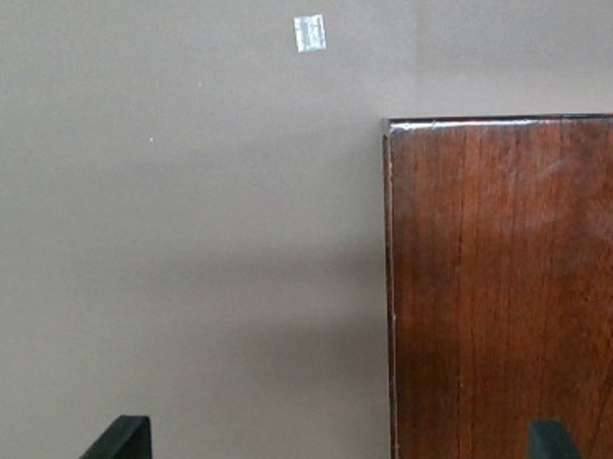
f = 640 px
Q1. Do the fingers need to come up or go down in the wrist cam's view to aim at the small pale scrap located at <307, 25>?
A1. Up

Q2. Could you work out how far sideways the hand needs to shift to line up with the small pale scrap located at <307, 25>?
A2. Left by 5.4 centimetres

Q3. The small pale scrap located at <307, 25> — how far ahead of the fingertips along the approach axis?
A3. 40.0 centimetres

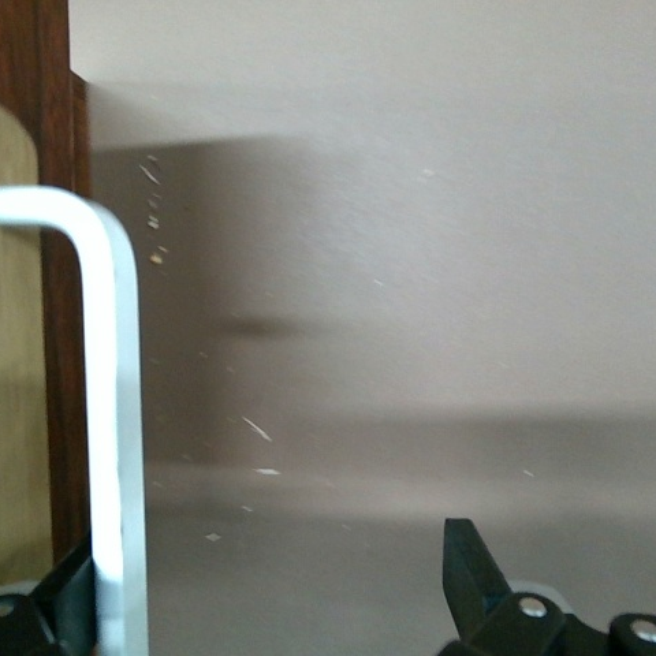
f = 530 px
Q4. Do the fingers need to come up or go down in the wrist cam's view to aim at the white handle located at <103, 245>?
A4. Up

Q5. Could you work out how far sideways the hand needs to shift to line up with the white handle located at <103, 245>?
A5. Left by 3.9 centimetres

